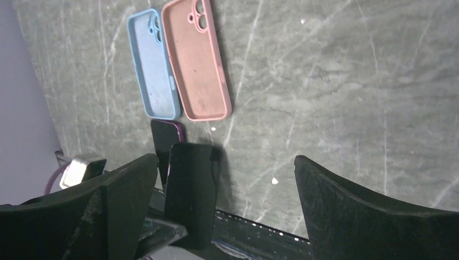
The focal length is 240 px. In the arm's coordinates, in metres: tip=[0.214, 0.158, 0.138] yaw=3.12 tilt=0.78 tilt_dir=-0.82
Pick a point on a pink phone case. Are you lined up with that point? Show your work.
Pink phone case: at (190, 36)
Spot straight below the gripper: (298, 112)
Gap right in the picture: about -0.145 m
Gap up in the picture: about 0.078 m
Picture right, in the arm's axes = (cos(yaw), sin(yaw)) = (cos(3.12), sin(3.12)) = (-1.000, 0.022)
Picture up, in the arm's axes = (-sin(yaw), cos(yaw)) = (-0.022, -1.000)
Move = gap right * picture right + gap up * picture up = -0.145 * (-1.000, 0.022) + 0.078 * (-0.022, -1.000) = (0.143, -0.081) m
New position = tip + move = (0.214, 0.158) + (0.143, -0.081) = (0.357, 0.077) m
Distance to move = sqrt(0.143^2 + (-0.081)^2) = 0.164 m
Lined up (within 0.02 m)? 0.164 >= 0.02, so no
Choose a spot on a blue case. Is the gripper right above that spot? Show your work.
Blue case: at (152, 63)
Spot straight below the gripper: (298, 112)
Gap right in the picture: about -0.223 m
Gap up in the picture: about 0.042 m
Picture right, in the arm's axes = (cos(yaw), sin(yaw)) = (cos(3.12), sin(3.12)) = (-1.000, 0.022)
Picture up, in the arm's axes = (-sin(yaw), cos(yaw)) = (-0.022, -1.000)
Move = gap right * picture right + gap up * picture up = -0.223 * (-1.000, 0.022) + 0.042 * (-0.022, -1.000) = (0.222, -0.047) m
New position = tip + move = (0.214, 0.158) + (0.222, -0.047) = (0.436, 0.111) m
Distance to move = sqrt(0.222^2 + (-0.047)^2) = 0.227 m
Lined up (within 0.02 m)? 0.227 >= 0.02, so no
